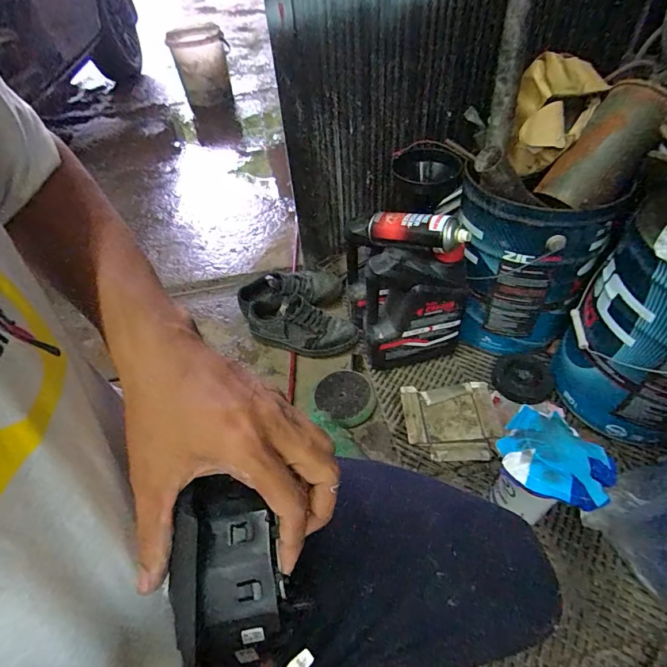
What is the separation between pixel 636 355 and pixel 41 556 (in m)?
0.757

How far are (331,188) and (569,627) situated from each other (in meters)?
0.967

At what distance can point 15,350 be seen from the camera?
195 millimetres

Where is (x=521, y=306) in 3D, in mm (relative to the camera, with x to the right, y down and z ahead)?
(376, -53, 821)

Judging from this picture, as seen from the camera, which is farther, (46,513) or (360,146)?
(360,146)

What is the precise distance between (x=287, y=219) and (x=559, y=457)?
1.138 meters

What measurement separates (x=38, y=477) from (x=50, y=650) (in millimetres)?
99

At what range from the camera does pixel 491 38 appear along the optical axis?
0.842m

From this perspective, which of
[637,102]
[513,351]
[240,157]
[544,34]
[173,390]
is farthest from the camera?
[240,157]

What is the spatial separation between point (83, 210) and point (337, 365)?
0.723 m

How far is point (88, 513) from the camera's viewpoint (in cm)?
22.6

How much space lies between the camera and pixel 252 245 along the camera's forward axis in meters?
1.359

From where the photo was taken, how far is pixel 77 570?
8.69 inches

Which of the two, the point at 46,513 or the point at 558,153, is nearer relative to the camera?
the point at 46,513

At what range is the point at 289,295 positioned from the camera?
1016 millimetres

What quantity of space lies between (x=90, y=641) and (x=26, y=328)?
18.2 cm

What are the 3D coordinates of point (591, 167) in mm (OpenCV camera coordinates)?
(427, -275, 678)

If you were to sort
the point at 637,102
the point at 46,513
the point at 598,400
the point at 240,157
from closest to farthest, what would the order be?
the point at 46,513
the point at 637,102
the point at 598,400
the point at 240,157

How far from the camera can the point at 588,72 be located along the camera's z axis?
0.696 m

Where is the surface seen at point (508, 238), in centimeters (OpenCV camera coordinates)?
(30.9, -16.8, 72.6)

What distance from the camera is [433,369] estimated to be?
0.923 metres

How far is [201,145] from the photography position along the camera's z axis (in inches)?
79.11

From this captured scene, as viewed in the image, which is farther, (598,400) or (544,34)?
(544,34)
